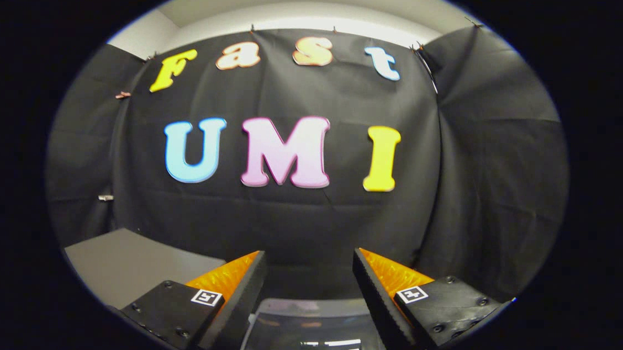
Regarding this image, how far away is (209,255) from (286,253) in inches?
15.20

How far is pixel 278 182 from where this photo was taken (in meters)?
0.70

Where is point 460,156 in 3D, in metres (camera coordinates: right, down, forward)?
(0.703, -0.109, 0.632)

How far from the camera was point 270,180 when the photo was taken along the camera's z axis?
0.70 m

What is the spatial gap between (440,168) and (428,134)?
0.649ft

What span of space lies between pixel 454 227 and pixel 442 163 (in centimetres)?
36.2

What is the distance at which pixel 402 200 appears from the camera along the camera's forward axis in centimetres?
73.8

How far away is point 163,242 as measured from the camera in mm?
654

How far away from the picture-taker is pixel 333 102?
27.54 inches

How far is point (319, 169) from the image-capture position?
70.8 cm

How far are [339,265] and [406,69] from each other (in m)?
1.20

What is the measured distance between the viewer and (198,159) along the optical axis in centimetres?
66.9

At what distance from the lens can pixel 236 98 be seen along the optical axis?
0.67m

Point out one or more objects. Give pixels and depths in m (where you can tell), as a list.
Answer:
- washing machine (313, 334)
- black cloth wall (305, 218): 0.712 m
- grey tabletop (123, 262)

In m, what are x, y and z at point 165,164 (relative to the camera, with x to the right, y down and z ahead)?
(-0.685, -0.064, 0.649)
